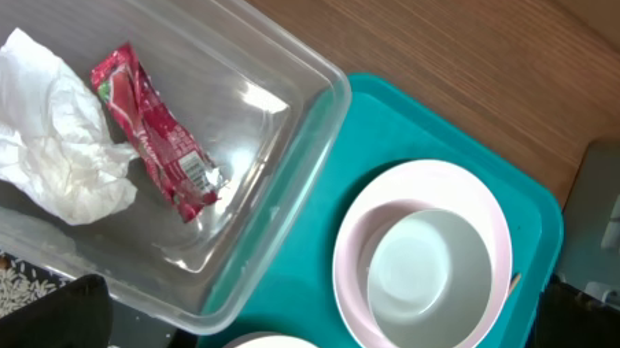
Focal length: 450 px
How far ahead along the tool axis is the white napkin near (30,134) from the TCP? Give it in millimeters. 186
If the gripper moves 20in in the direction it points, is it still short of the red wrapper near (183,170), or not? no
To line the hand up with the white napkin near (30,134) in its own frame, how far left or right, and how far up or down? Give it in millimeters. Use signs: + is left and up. +190, -49
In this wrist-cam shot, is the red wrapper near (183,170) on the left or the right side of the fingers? left
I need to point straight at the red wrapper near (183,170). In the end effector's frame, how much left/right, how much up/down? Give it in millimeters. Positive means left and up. +109, -96
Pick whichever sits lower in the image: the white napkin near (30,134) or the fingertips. the fingertips
